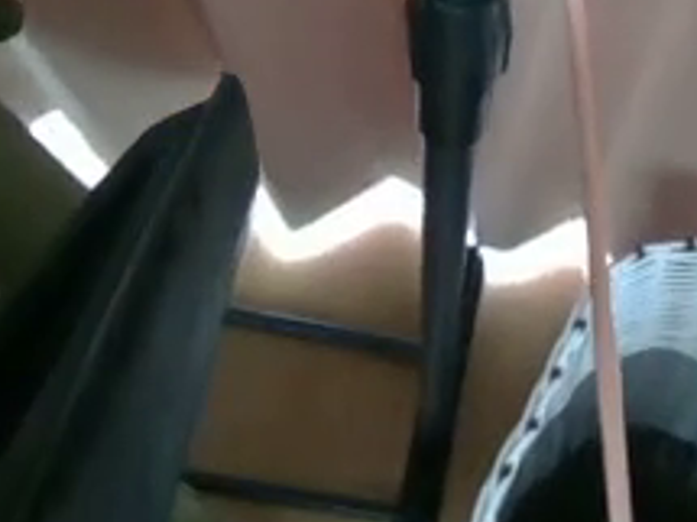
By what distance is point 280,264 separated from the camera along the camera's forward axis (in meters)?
1.04

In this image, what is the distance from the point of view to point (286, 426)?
39.65 inches

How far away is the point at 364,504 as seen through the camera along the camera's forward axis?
0.98 metres

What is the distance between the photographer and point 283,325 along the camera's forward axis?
102.3 cm

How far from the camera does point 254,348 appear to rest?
1.02 metres

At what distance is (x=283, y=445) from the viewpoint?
1004 mm
